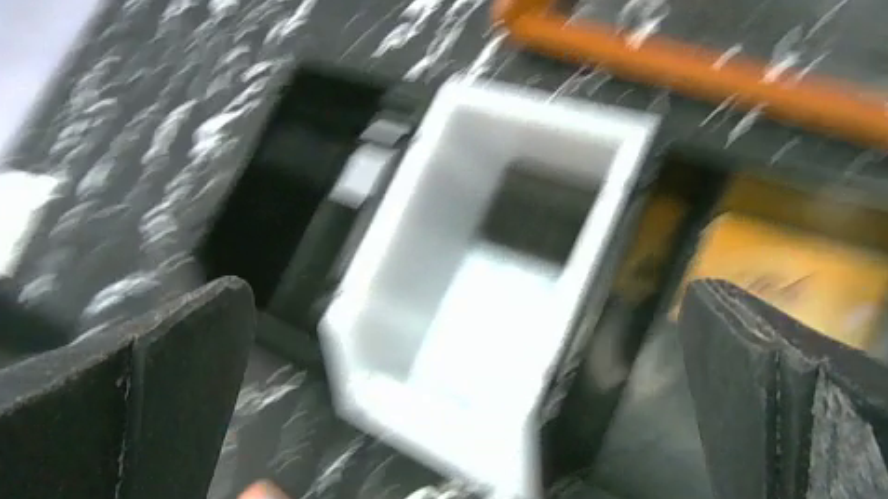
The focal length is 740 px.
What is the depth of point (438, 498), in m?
0.39
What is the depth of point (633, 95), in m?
0.43
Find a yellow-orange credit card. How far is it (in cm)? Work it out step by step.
Pixel: (829, 283)
Edge pixels: (701, 242), (885, 306)
Span in pixels = sqrt((885 - 701)**2 + (306 - 242)**2) = 195 px
Physical span ~ 8.9 cm
Distance = focal length * physical span / span in pixels = 740 * 8.9 / 195 = 33.8 cm
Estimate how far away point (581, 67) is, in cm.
45.5
